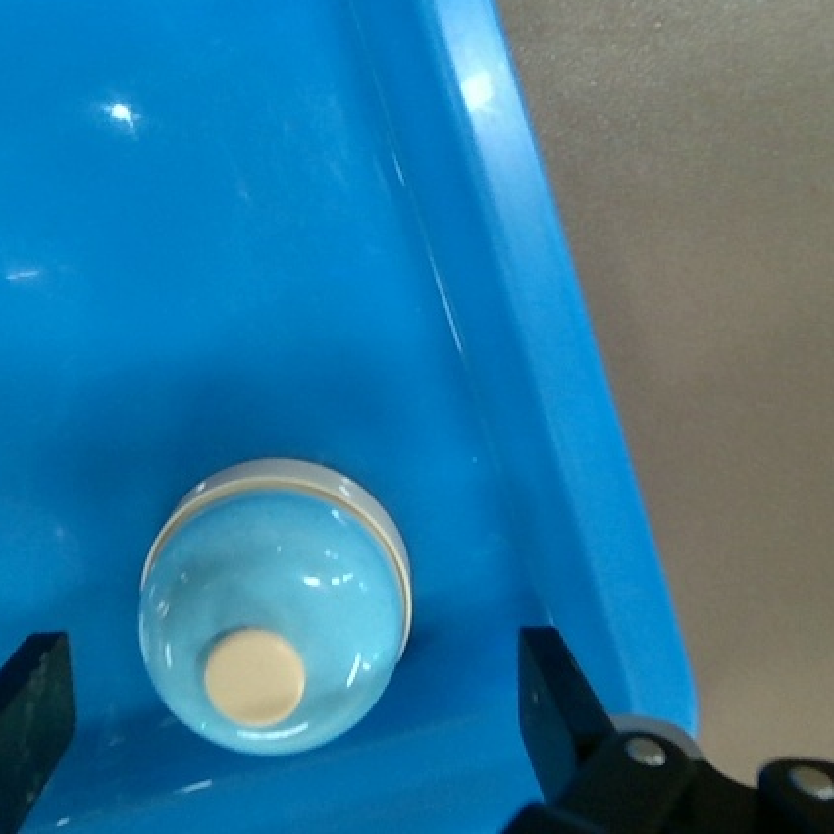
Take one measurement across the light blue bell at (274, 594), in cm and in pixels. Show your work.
Physical size ≈ 6.2 cm
Edge pixels: (274, 460), (274, 754)
Apparent size = 754 - 460 = 294 px
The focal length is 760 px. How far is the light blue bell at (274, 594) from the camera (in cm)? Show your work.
Depth = focal length * physical size / apparent size = 760 * 6.2 / 294 = 16.0 cm
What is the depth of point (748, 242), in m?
0.176
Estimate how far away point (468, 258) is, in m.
0.158
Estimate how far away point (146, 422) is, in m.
0.185
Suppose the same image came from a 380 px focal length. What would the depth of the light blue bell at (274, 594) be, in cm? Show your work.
Depth = focal length * physical size / apparent size = 380 * 6.2 / 294 = 8.0 cm
